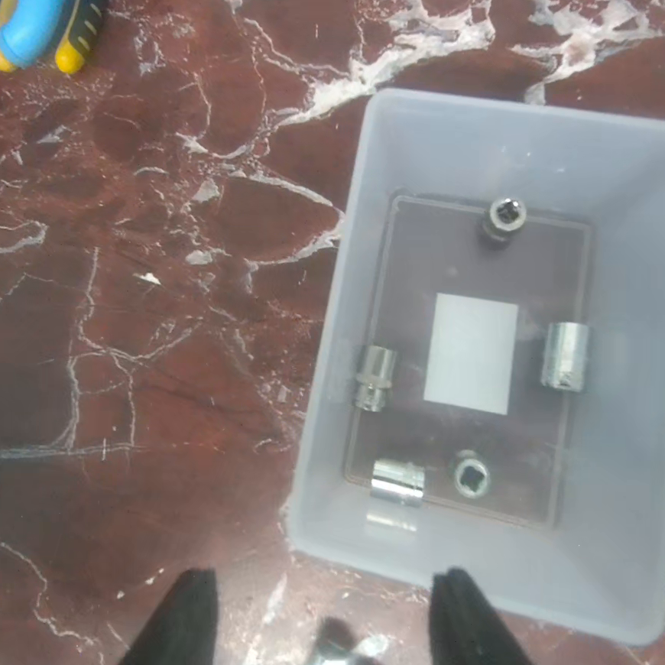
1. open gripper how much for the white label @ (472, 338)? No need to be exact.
4 centimeters
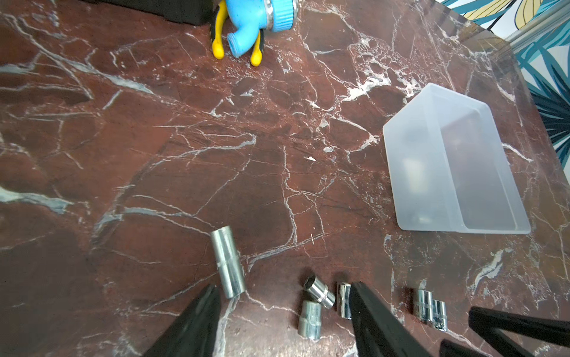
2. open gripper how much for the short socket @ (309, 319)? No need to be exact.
2 centimeters
